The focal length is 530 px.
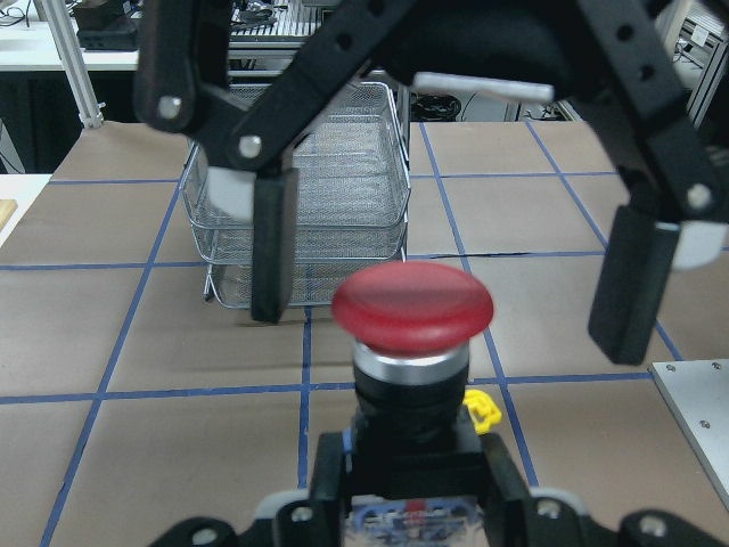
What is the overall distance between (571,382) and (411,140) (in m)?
0.517

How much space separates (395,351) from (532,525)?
0.050 metres

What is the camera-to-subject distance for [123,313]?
2.085 feet

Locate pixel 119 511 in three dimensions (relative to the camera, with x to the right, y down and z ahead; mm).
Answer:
(-230, 215, 481)

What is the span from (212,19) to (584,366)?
0.587m

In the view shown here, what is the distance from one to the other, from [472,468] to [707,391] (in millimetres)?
565

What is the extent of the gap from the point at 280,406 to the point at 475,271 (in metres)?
0.314

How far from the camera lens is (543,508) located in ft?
0.386

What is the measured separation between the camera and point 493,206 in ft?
2.676

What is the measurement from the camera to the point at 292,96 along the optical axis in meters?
0.123

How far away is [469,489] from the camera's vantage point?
5.90 inches

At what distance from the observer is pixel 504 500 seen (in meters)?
0.126

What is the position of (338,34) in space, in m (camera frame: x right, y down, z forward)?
(-0.007, -0.051, 0.114)

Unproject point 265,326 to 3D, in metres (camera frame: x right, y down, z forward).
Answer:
(-0.127, 0.063, 0.633)

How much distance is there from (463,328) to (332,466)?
0.050 metres

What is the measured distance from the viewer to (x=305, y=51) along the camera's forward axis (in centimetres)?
11.7

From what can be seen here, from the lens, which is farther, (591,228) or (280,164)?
(591,228)

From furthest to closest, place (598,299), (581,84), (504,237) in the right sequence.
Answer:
1. (504,237)
2. (598,299)
3. (581,84)

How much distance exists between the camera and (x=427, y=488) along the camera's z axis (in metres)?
0.149

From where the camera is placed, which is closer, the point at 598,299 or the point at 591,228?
the point at 598,299

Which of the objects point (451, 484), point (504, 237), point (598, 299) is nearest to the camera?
point (451, 484)

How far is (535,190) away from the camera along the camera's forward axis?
849mm

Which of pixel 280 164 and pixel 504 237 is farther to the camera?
pixel 504 237
